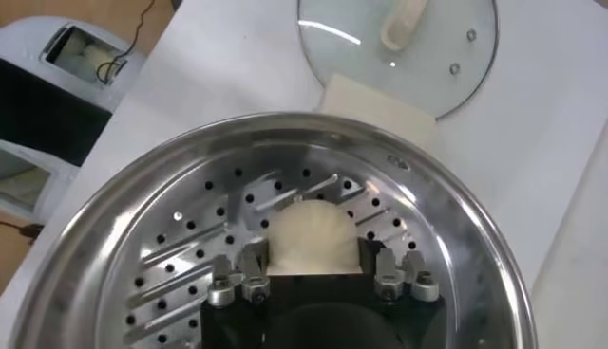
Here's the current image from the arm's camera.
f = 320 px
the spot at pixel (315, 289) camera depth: 15.3 cm.
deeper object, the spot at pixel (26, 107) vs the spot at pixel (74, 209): The spot at pixel (26, 107).
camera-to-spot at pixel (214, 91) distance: 39.3 cm.
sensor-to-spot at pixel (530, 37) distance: 43.0 cm.
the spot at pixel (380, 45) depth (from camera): 40.8 cm.
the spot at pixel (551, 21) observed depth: 43.5 cm.
